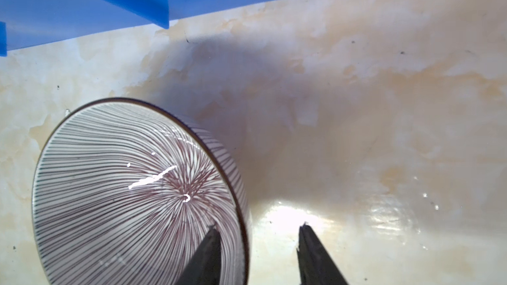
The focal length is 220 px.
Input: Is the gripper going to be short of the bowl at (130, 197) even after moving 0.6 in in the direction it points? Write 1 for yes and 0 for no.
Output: 1
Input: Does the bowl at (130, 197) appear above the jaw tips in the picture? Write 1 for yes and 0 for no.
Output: 1
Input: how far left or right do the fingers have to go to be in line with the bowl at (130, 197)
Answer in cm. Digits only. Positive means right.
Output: -7.7
